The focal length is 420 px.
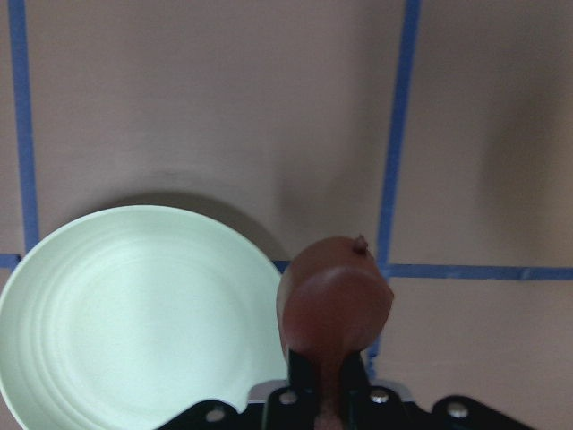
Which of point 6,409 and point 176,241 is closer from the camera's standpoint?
point 176,241

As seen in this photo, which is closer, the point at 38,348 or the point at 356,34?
the point at 356,34

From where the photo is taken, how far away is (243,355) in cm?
29.6

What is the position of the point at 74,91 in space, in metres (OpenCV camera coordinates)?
(-0.134, -0.078, 0.259)

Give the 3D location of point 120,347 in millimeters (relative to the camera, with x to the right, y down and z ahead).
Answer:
(-118, 91, 290)

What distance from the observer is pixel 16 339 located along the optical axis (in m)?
0.271

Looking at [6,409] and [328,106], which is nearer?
[328,106]

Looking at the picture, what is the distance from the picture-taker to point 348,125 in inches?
10.70

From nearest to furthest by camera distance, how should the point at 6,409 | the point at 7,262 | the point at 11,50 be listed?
1. the point at 11,50
2. the point at 7,262
3. the point at 6,409

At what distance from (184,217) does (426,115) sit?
0.169 m

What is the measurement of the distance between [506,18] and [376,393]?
0.837 ft

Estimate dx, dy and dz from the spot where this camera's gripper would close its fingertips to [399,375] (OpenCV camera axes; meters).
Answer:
(0.071, 0.062, 0.152)

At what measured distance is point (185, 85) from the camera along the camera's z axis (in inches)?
10.29

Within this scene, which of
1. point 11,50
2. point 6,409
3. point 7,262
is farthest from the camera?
point 6,409

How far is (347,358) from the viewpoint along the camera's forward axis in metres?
0.140

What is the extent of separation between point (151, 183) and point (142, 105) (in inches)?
1.95

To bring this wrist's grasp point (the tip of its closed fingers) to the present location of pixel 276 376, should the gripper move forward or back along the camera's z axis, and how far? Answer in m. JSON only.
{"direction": "forward", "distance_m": 0.131}

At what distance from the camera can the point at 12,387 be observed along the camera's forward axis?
0.270 m

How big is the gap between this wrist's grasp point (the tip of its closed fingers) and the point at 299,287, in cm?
4.2

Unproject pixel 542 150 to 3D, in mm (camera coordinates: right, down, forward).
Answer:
(172, -45, 282)

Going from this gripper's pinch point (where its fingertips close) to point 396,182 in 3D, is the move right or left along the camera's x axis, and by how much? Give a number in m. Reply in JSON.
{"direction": "right", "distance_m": 0.060}

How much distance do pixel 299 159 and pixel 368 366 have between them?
0.531ft

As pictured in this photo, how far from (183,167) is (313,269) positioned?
162 mm

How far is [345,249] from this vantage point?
14.6cm

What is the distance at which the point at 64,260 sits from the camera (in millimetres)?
267

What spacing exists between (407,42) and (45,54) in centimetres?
22.5

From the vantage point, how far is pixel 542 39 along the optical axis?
0.266 metres
